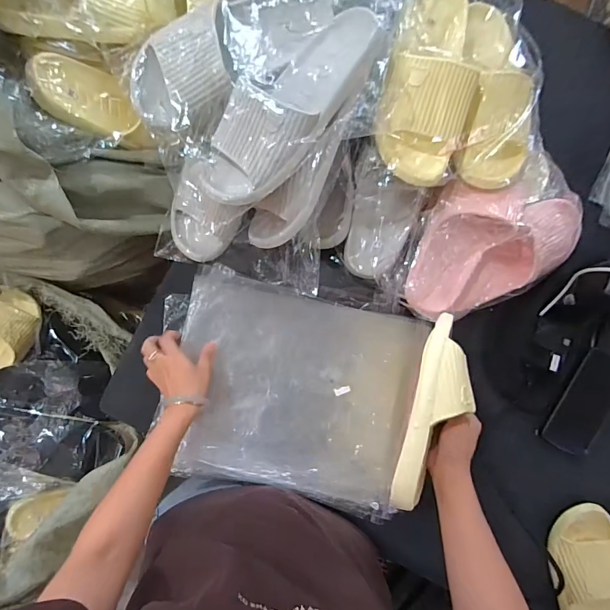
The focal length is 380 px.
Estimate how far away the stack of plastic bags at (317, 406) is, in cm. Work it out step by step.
Opposite edges: (180, 338), (415, 391)
Actual size: about 37.9 cm
Size in pixels = sqrt((415 - 180)^2 + (391 - 338)^2) = 241 px
Distance = focal length * actual size / size in pixels = 380 * 37.9 / 241 = 59.8 cm
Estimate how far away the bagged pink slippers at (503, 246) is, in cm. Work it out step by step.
Opposite edges: (404, 284), (582, 209)
Actual size: about 28.4 cm
Size in pixels = sqrt((582 - 404)^2 + (284 - 209)^2) = 193 px
Distance = focal length * actual size / size in pixels = 380 * 28.4 / 193 = 55.9 cm
